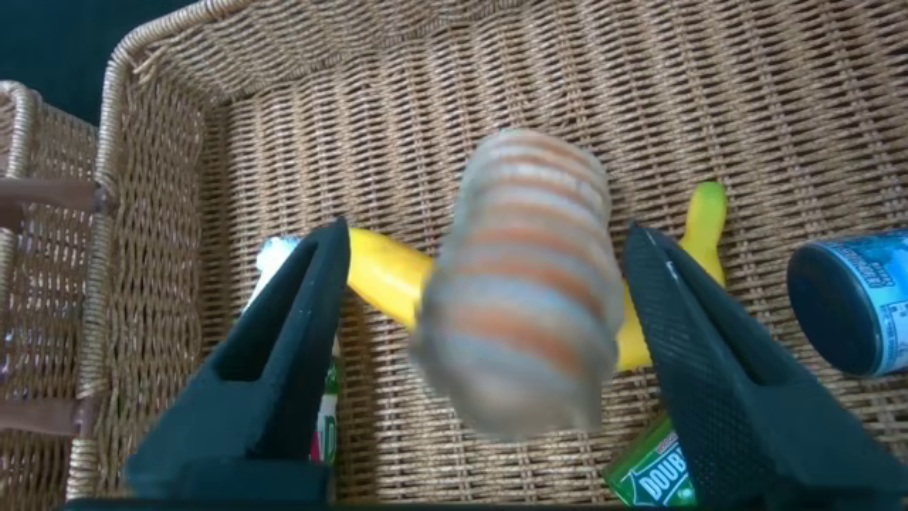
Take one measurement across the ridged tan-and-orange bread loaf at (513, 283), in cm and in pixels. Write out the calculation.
True size ≈ 6.7 cm
Opposite edges: (435, 263), (622, 312)
Size in pixels = √((622 − 435)² + (312 − 263)²) = 193 px
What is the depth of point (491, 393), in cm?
13.6
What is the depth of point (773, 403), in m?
0.07
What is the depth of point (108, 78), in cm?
24.8
